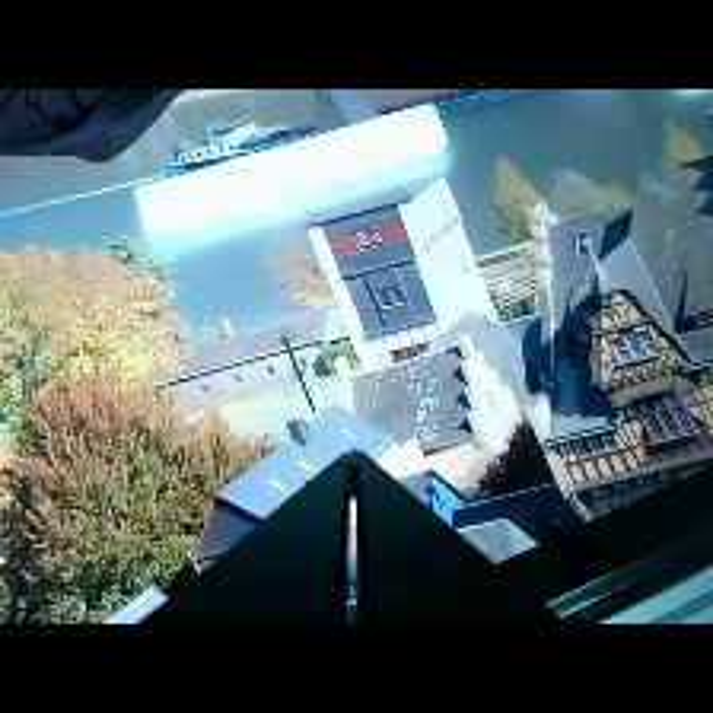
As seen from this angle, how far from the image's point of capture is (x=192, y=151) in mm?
473

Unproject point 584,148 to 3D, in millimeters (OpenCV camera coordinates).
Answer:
(162, -142, 493)

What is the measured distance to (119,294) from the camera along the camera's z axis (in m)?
0.441

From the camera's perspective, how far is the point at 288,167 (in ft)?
1.583

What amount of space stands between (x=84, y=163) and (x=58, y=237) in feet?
0.161

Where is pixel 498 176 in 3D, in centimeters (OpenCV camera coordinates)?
(10.4, -12.1, 48.1)

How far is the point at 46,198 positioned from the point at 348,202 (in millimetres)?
180

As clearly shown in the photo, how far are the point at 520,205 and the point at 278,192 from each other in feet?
0.495

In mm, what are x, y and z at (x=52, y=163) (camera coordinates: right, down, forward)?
(-166, -122, 454)

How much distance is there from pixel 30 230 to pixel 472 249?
0.856ft

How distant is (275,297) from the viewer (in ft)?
1.477

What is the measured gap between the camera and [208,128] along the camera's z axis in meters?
0.479

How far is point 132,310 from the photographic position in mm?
439

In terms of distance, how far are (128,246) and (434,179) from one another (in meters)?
0.192

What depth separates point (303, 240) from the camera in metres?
0.463

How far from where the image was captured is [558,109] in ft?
1.638

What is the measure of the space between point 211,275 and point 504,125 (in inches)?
8.36

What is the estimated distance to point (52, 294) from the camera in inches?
17.18
